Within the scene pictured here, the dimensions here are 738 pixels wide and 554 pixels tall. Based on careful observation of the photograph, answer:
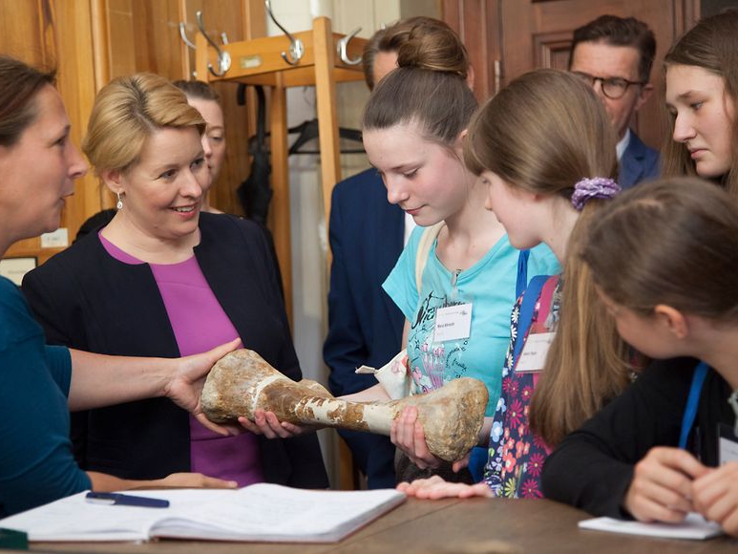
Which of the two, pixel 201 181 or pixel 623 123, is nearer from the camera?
pixel 201 181

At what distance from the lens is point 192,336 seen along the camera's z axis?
233cm

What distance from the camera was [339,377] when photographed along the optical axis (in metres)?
3.16

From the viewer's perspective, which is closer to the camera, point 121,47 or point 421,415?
point 421,415

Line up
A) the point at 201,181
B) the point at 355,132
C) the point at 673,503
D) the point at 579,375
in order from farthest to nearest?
the point at 355,132, the point at 201,181, the point at 579,375, the point at 673,503

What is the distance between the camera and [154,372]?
2.16m

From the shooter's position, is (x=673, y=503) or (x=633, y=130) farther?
(x=633, y=130)

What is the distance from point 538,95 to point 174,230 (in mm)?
976

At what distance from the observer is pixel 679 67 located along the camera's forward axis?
86.8 inches

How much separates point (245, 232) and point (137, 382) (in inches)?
23.1

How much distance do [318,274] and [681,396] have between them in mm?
2727

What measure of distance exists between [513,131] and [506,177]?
3.1 inches

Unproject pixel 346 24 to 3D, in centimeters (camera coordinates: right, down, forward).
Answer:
(-9, -99, 405)

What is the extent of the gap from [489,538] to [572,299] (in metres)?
0.52

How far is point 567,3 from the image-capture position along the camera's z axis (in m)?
3.73

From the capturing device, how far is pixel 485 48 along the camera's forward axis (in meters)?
3.81

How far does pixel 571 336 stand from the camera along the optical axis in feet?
5.45

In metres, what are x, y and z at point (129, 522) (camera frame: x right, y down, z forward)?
(-0.32, 0.32, 1.37)

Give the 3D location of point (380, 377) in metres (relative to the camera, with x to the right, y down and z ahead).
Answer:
(0.03, 0.23, 2.33)

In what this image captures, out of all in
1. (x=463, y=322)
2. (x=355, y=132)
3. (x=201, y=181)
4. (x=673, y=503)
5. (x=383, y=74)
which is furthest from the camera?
(x=355, y=132)

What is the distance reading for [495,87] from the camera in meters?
3.79

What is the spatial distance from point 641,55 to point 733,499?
237cm

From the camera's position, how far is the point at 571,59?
3.42 meters
